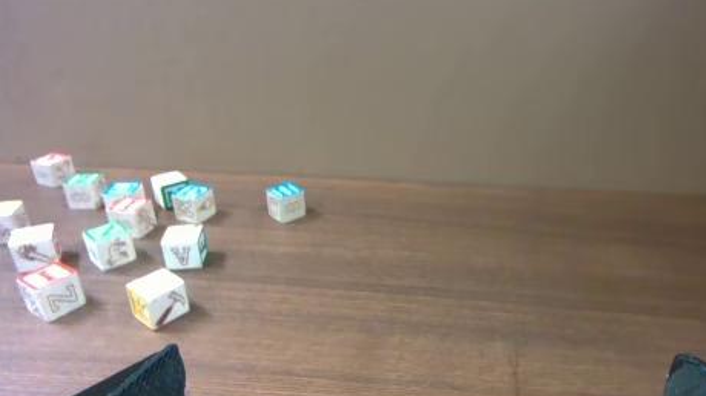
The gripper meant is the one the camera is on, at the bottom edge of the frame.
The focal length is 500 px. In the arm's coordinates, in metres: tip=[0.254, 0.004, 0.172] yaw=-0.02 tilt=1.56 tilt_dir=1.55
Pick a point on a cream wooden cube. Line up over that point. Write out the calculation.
Cream wooden cube: at (108, 240)
Going straight down, the gripper lands: below the image
Offset right in the image: about -0.272 m
Offset up in the image: about 0.301 m
Image right, in the arm's axes = (cos(yaw), sin(yaw)) = (cos(-0.02), sin(-0.02)) = (1.000, -0.020)
Image up, in the arm's axes = (-sin(yaw), cos(yaw)) = (0.020, 1.000)
Move = offset right * image right + offset up * image up = -0.272 * (1.000, -0.020) + 0.301 * (0.020, 1.000) = (-0.266, 0.306) m
New position = tip + move = (0.254, 0.004) + (-0.266, 0.306) = (-0.012, 0.310) m
Distance to move = sqrt((-0.266)^2 + 0.306^2) = 0.405 m
Lined up to begin with (within 0.02 m)? 0.405 >= 0.02, so no
